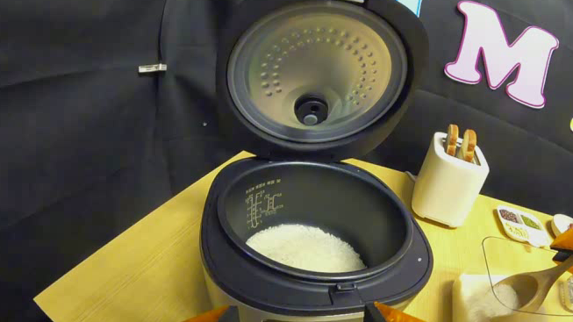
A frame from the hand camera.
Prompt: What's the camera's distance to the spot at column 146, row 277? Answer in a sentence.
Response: In camera coordinates, the spot at column 146, row 277 has a depth of 32.7 cm.

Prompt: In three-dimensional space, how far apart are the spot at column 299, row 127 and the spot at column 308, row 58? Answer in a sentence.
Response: The straight-line distance between the spot at column 299, row 127 and the spot at column 308, row 58 is 10.6 cm.

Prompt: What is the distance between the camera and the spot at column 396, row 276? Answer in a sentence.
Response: The spot at column 396, row 276 is at a depth of 20.8 cm.

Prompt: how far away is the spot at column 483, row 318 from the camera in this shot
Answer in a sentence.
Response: The spot at column 483, row 318 has a depth from the camera of 22.7 cm.

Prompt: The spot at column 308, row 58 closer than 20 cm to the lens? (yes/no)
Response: No.

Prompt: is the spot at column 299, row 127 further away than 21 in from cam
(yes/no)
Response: No.

